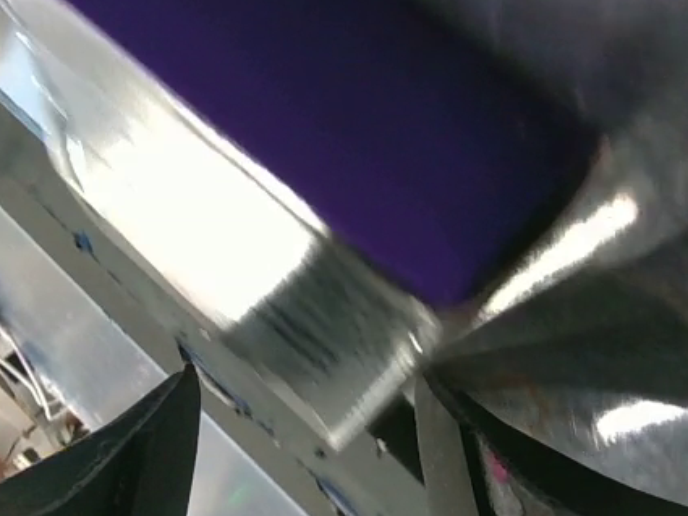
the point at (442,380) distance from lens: 137 mm
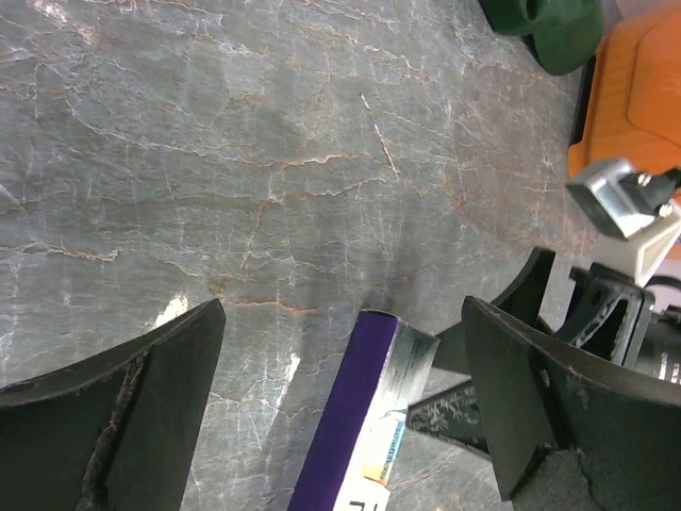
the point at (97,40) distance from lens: 182 mm
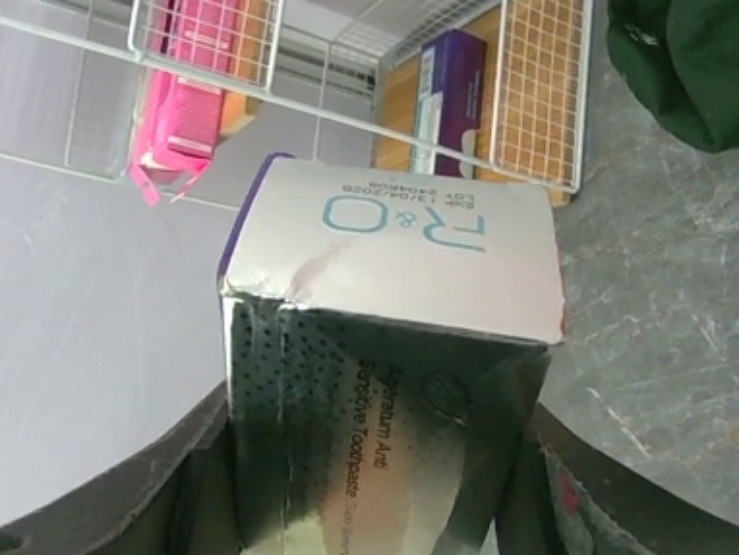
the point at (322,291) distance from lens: 103 mm
